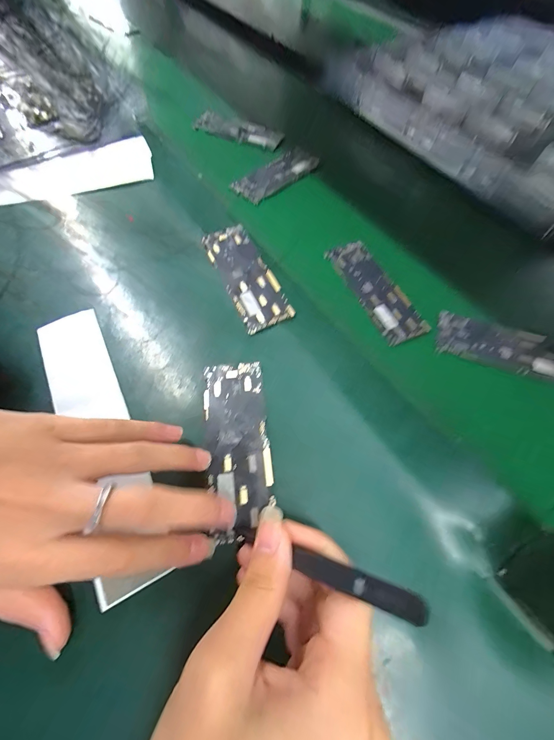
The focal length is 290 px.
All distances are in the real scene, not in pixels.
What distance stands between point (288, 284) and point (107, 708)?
11.88 inches

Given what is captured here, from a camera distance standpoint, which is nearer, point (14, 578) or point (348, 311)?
point (14, 578)

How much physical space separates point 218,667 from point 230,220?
0.344m

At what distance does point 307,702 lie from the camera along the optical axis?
10.3cm

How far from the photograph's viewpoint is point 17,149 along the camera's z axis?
37.5cm

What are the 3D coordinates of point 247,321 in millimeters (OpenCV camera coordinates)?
(-25, -43, 258)

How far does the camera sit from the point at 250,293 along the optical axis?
269mm

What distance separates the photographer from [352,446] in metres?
0.212

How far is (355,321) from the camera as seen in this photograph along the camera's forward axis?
0.271 metres

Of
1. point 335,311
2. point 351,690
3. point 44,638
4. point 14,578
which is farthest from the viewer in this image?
point 335,311

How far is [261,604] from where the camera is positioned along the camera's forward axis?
5.19 inches

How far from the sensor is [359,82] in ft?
1.523

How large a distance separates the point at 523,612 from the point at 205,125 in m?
0.605

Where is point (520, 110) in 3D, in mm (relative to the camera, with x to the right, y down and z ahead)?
(329, -349, 397)

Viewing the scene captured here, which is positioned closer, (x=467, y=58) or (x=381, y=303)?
(x=381, y=303)

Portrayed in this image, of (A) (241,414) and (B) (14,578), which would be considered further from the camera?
(A) (241,414)

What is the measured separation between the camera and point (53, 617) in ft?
0.511

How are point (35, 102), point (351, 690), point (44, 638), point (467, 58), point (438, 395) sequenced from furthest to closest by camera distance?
1. point (467, 58)
2. point (35, 102)
3. point (438, 395)
4. point (44, 638)
5. point (351, 690)

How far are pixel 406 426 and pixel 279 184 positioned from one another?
319 mm

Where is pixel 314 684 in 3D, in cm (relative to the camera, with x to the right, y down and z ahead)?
(1.3, 11.4, 10.7)

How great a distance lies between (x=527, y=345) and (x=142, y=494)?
12.75 inches

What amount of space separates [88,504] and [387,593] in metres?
0.141

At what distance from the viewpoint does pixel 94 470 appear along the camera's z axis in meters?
0.154
